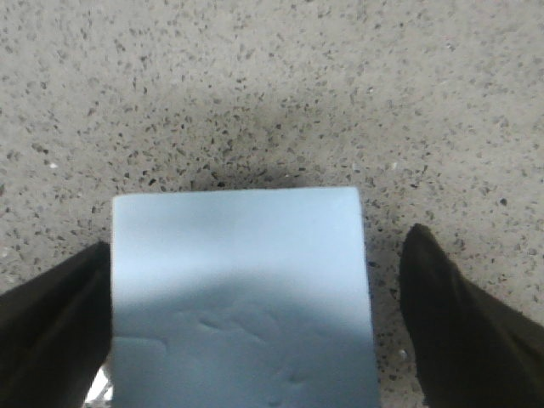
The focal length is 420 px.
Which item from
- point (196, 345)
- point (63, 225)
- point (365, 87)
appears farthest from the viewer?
point (365, 87)

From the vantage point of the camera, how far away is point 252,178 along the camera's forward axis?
0.160m

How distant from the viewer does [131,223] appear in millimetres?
96

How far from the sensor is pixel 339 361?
0.310ft

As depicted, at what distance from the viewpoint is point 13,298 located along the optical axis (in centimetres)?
7.3

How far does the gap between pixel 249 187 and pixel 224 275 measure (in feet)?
0.219

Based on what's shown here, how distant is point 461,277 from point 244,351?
0.049m

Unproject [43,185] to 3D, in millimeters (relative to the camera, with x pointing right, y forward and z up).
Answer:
(-83, 153, 0)

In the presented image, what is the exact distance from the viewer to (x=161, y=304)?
0.306 ft

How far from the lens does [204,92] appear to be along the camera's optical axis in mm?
165

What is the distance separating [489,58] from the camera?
18.0cm

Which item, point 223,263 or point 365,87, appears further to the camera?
point 365,87

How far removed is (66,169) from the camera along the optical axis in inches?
6.09

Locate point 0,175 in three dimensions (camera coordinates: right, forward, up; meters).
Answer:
(-0.099, 0.152, 0.003)

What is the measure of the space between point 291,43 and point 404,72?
0.049 meters

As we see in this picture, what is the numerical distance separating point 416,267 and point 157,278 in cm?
6.0

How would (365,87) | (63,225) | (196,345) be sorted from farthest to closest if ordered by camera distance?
(365,87), (63,225), (196,345)

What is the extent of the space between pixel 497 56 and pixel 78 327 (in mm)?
187

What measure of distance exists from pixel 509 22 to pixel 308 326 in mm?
167

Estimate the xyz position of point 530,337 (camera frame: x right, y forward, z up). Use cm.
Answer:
(4.2, 6.9, -2.5)

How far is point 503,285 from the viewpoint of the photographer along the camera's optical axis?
0.162m

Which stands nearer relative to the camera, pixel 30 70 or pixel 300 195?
pixel 300 195

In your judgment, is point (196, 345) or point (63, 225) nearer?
point (196, 345)
